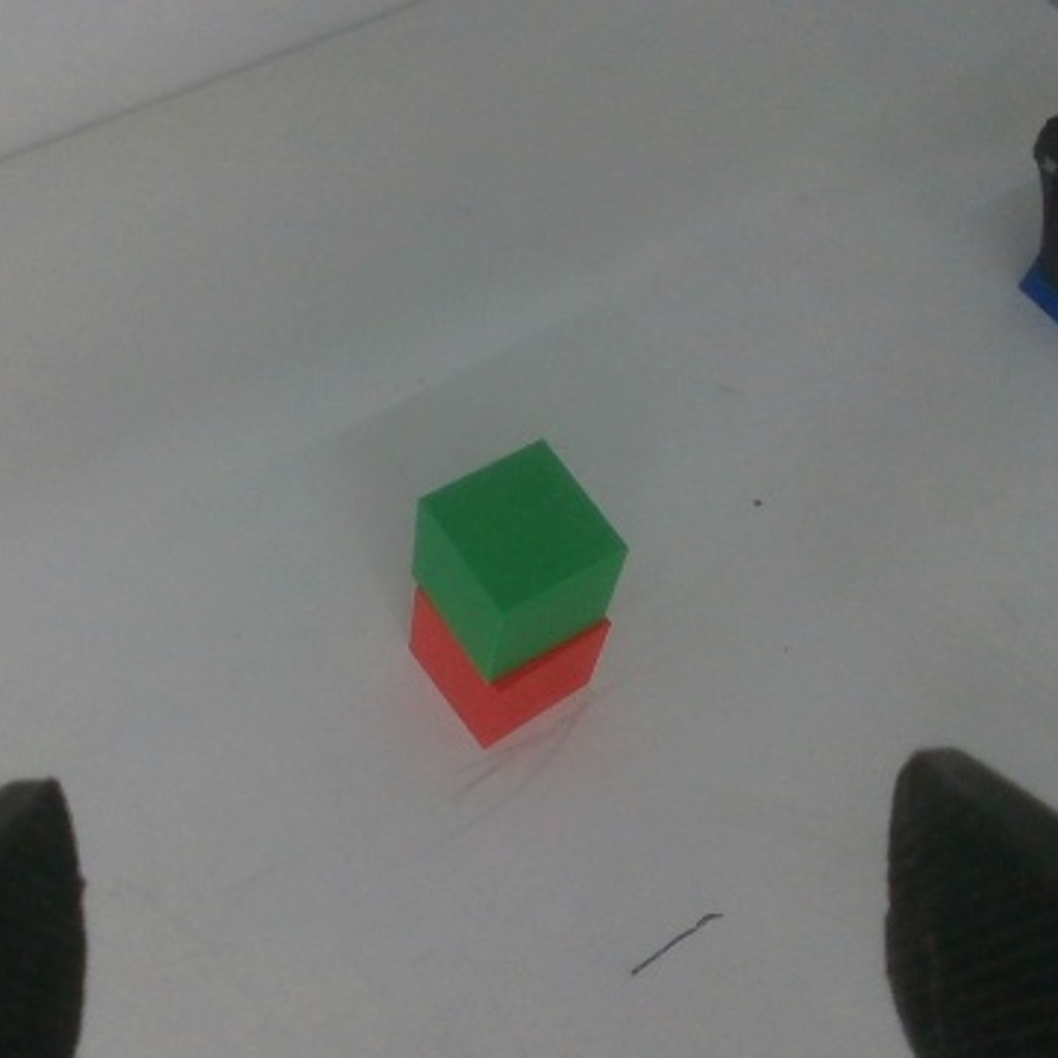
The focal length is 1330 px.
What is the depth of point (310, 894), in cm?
46.7
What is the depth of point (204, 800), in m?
0.483
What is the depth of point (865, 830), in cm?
48.6
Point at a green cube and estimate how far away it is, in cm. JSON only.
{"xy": [521, 553], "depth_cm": 41.6}
